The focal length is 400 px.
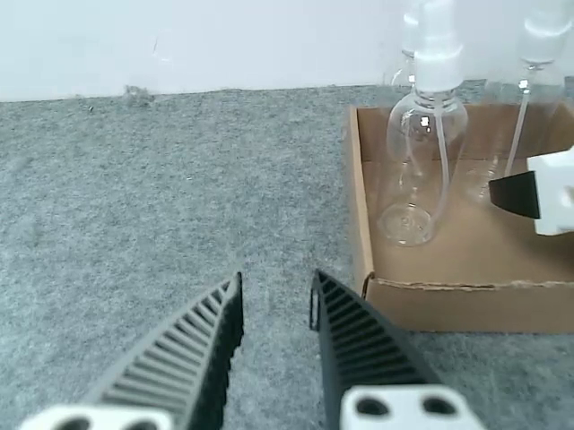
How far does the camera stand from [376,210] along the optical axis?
0.30m

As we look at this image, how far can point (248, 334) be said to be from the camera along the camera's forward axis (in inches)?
9.40

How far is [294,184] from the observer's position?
335 millimetres

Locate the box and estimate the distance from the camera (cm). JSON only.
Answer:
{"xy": [448, 304], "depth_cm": 20.6}

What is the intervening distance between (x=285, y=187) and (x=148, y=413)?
10.61 inches

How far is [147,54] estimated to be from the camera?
1.448 feet

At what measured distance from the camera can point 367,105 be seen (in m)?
0.42

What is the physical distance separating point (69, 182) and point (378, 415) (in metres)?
0.36

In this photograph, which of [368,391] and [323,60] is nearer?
[368,391]

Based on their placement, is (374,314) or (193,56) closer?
(374,314)

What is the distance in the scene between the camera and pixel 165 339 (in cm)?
9.5

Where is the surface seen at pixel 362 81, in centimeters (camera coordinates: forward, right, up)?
(45.2, 8.6, 15.0)

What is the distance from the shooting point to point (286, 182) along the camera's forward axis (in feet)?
1.11

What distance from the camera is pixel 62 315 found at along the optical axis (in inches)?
10.22

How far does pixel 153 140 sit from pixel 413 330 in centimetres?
30.1

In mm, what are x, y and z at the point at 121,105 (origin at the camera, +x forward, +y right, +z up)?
(460, -185, 126)

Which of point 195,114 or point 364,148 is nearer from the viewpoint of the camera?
point 364,148

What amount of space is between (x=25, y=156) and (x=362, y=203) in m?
0.35
